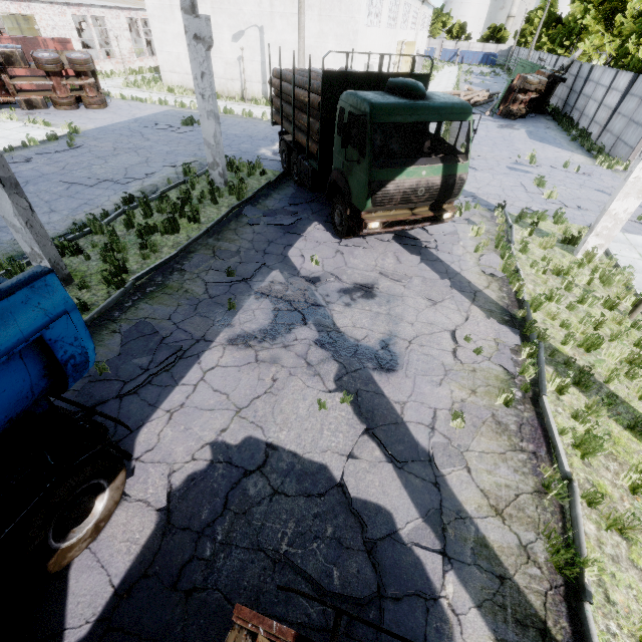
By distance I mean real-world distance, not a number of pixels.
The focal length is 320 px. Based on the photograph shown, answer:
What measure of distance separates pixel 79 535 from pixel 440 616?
426 cm

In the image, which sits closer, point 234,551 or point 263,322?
point 234,551

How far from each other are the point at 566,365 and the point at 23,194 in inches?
443

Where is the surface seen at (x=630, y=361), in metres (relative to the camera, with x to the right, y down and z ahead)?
(6.42, 0.84, 6.66)

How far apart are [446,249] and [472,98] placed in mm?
28697

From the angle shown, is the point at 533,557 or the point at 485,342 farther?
the point at 485,342

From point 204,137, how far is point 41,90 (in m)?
17.4

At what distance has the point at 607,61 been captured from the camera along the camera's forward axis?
1260 inches

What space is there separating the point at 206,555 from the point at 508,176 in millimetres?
18369

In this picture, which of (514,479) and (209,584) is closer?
(209,584)

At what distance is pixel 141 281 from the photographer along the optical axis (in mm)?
7859

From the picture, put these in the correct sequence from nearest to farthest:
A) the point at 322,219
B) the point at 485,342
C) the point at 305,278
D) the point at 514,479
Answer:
the point at 514,479 < the point at 485,342 < the point at 305,278 < the point at 322,219

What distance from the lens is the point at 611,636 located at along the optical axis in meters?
3.61

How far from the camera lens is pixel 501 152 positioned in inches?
727

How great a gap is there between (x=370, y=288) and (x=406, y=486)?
4675 mm

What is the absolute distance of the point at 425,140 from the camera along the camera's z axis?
8906 millimetres

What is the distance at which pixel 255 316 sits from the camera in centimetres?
716

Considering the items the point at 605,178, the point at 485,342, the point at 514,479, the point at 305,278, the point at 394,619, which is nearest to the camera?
the point at 394,619

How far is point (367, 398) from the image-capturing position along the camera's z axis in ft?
18.8

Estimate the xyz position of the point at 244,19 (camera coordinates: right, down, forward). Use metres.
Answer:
(-5.37, -21.08, 22.45)

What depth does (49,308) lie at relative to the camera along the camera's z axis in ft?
8.69

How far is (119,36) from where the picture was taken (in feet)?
105

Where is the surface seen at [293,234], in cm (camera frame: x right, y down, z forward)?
(-86, -271, 1003)
